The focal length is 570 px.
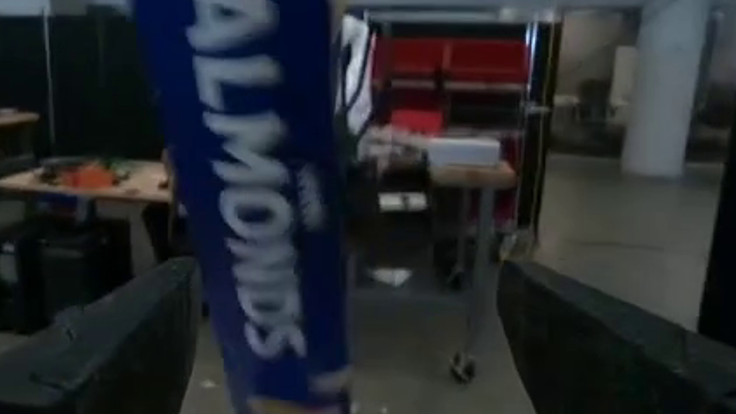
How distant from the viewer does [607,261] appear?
171.66 inches

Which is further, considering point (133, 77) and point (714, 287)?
point (133, 77)

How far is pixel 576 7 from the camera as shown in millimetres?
4939

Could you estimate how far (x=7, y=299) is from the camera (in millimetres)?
2767

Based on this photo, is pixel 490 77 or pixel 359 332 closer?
pixel 359 332

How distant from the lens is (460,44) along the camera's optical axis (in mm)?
4301

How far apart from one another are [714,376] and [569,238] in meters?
4.997

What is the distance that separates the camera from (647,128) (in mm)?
5304

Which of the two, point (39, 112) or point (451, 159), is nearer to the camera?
point (451, 159)

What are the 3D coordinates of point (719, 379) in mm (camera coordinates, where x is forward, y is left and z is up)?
(66, -38, -19)

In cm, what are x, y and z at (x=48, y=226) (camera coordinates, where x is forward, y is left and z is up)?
(291.2, 173.9, -10.7)

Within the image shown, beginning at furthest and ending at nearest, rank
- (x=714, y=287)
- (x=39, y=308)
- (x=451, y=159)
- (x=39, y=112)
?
(x=39, y=112) > (x=39, y=308) > (x=451, y=159) > (x=714, y=287)

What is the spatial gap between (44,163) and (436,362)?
8.264 feet

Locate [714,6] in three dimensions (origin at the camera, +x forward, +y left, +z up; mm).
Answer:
(4987, -2897, 1697)

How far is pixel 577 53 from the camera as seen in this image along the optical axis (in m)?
5.151

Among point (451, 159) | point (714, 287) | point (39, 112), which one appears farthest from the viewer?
point (39, 112)

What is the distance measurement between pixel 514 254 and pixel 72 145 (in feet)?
11.707

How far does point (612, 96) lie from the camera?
5279 millimetres

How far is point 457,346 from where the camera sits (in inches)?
117.27

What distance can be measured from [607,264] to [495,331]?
154.7cm

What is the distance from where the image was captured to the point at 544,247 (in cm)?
458.1

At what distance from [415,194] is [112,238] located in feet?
9.464

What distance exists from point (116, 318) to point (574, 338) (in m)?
0.065
